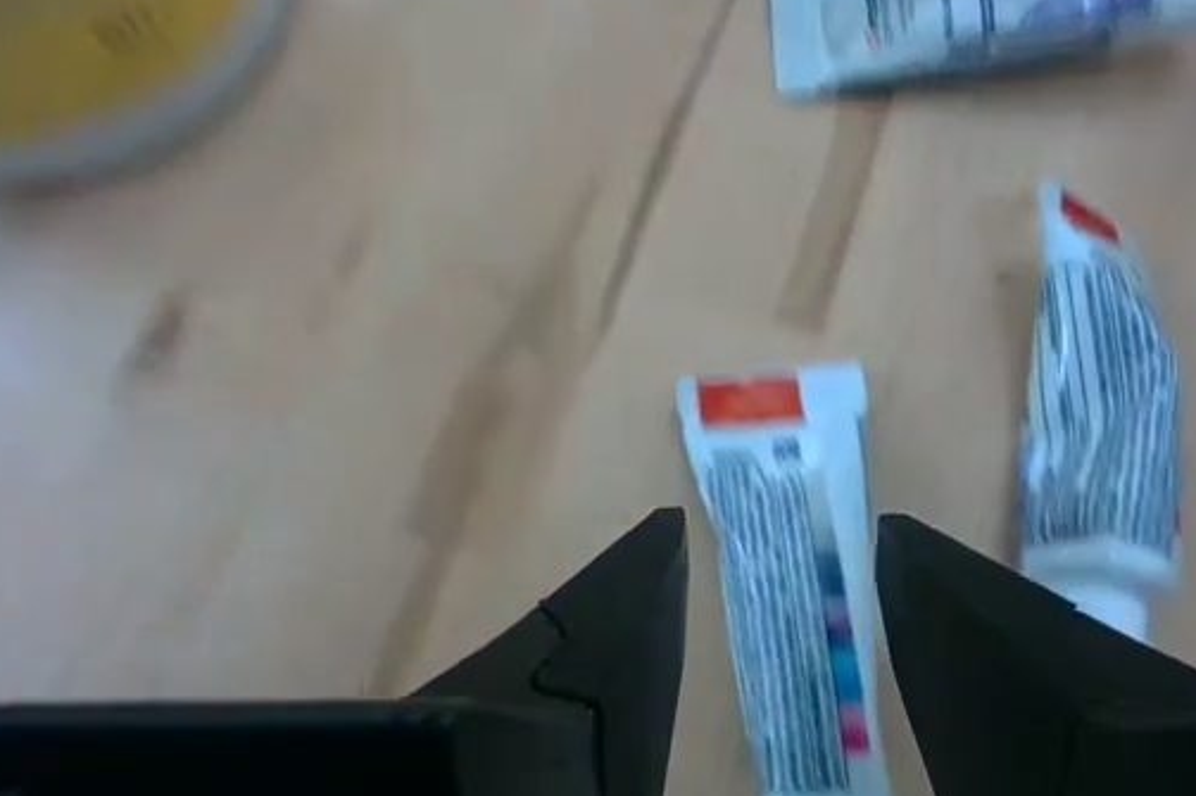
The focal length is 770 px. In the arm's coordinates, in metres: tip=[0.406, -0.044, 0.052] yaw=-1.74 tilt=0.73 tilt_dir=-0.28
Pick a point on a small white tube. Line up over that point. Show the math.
Small white tube: at (771, 426)
Going straight down, the gripper lands at: (755, 575)
Error right in the image ≈ 0.003 m
Error up in the image ≈ 0.028 m
Image right, in the arm's axes = (cos(yaw), sin(yaw)) = (cos(-1.74), sin(-1.74)) = (-0.168, -0.986)
Image up, in the arm's axes = (-sin(yaw), cos(yaw)) = (0.986, -0.168)
Move = error right × image right + error up × image up = 0.003 × (-0.168, -0.986) + 0.028 × (0.986, -0.168) = (0.027, -0.008) m
New position = tip + move = (0.406, -0.044) + (0.027, -0.008) = (0.433, -0.052) m
Distance to move = √(0.027² + (-0.008)²) = 0.028 m
Lined up to begin with (within 0.02 m)? 0.028 ≥ 0.02, so no
